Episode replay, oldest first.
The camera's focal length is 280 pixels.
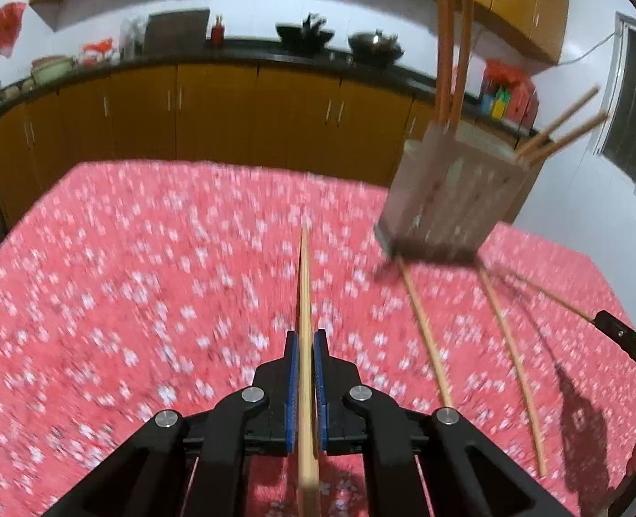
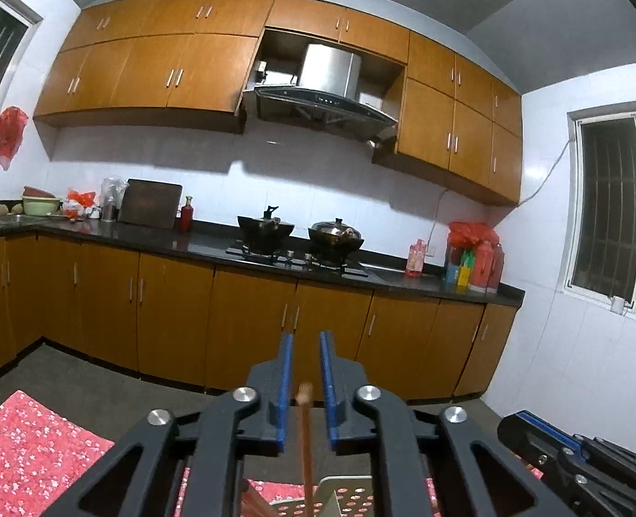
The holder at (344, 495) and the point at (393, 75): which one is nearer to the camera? the holder at (344, 495)
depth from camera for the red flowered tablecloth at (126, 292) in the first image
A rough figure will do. 19 cm
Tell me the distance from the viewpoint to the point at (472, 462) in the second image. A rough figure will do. 5 cm
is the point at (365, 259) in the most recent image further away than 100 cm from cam yes
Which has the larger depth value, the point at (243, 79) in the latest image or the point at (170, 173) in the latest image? the point at (170, 173) in the latest image
